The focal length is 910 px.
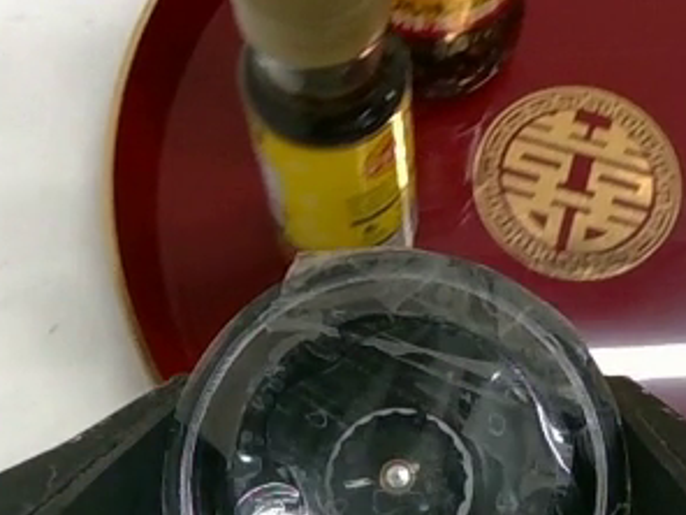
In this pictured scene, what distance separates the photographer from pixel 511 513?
11.3cm

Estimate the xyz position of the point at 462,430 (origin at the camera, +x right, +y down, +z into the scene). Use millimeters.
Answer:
(16, 23, 119)

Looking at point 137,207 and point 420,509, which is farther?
point 137,207

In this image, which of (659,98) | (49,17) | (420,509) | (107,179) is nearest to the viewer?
(420,509)

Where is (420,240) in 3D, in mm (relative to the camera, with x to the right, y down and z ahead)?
(26, -5, 296)

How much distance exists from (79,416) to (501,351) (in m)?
0.197

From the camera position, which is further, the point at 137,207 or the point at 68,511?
the point at 137,207

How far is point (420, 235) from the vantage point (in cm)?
29.6

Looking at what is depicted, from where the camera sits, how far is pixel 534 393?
120 millimetres

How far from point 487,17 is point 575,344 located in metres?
0.171

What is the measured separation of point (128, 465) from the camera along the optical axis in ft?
0.343

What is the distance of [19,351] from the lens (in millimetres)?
294

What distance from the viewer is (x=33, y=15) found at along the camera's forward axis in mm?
333

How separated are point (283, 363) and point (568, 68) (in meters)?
0.223

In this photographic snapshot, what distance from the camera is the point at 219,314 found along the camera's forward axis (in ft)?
0.951

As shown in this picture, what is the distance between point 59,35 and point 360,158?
171mm

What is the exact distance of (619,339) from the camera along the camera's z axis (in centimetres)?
28.2
